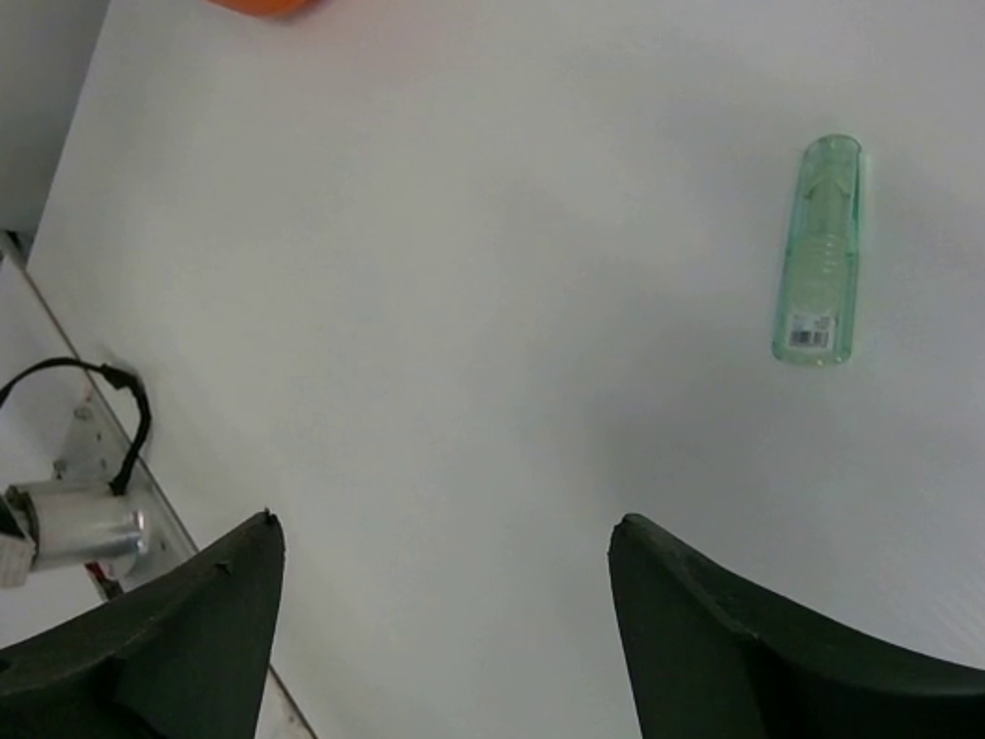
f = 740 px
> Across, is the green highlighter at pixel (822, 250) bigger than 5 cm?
no
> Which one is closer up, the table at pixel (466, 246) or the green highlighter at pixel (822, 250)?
green highlighter
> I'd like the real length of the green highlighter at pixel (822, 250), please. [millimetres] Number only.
87
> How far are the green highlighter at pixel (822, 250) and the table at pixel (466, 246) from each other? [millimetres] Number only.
171
